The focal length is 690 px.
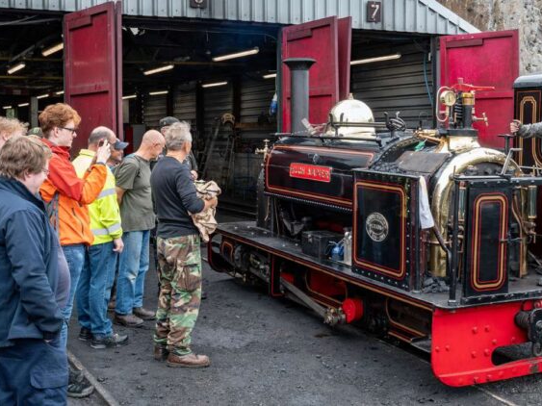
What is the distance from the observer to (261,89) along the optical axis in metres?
18.9

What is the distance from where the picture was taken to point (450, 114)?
5414 millimetres

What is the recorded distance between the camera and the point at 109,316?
21.7ft

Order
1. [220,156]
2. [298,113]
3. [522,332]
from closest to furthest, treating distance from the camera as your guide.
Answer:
[522,332]
[298,113]
[220,156]

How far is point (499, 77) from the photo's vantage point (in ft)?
35.2

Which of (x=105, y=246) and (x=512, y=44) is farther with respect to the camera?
(x=512, y=44)

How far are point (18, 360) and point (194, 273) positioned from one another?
2.06m

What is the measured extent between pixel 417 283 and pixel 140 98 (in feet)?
78.1

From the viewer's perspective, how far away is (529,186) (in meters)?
4.76

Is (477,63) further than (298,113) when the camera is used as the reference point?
Yes

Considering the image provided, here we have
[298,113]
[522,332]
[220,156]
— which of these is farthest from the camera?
[220,156]

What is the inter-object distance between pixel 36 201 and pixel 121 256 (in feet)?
9.96

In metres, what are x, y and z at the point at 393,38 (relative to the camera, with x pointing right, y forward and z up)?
(2.14, 12.07, 2.88)

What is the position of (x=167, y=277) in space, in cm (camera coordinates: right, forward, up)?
(-76, 511, -55)

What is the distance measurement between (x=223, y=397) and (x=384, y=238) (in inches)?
61.1

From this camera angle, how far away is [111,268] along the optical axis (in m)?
5.74

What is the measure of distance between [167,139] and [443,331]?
7.84ft

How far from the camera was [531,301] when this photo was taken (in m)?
4.62

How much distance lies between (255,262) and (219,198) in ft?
35.5

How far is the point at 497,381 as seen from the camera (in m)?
4.82

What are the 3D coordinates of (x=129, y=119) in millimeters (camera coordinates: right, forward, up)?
(-5936, 29292, 3497)

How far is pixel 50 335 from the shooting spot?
10.0ft

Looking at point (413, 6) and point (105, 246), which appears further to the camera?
point (413, 6)
